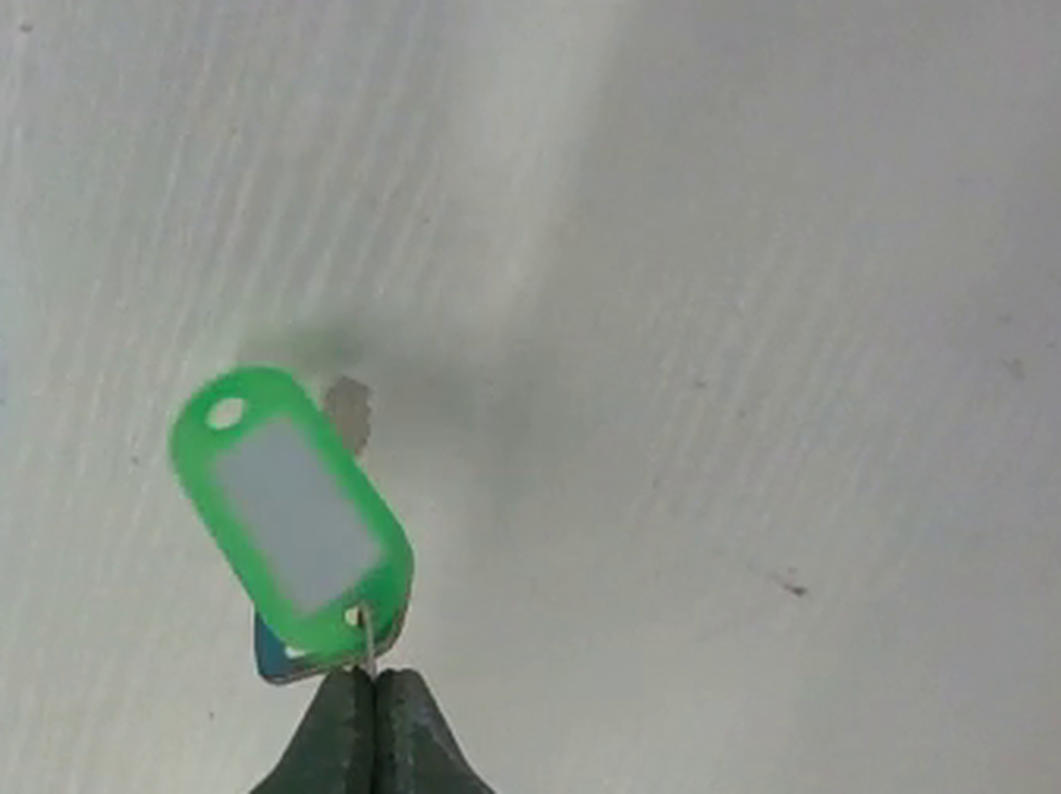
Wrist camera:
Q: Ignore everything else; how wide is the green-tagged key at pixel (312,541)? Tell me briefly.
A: 2.0 centimetres or so.
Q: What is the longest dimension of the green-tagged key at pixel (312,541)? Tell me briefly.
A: It's 3.9 centimetres long.
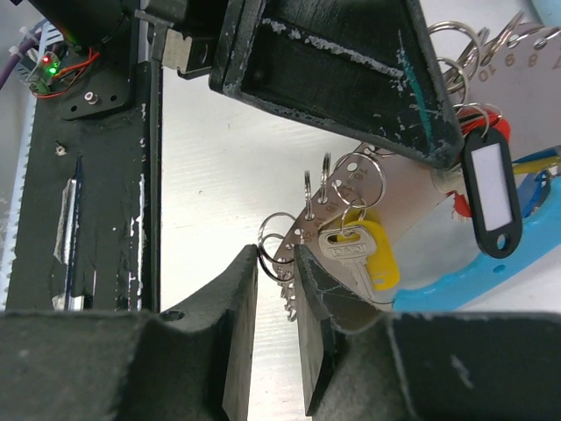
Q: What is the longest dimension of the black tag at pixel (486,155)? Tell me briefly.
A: It's 4.8 centimetres long.
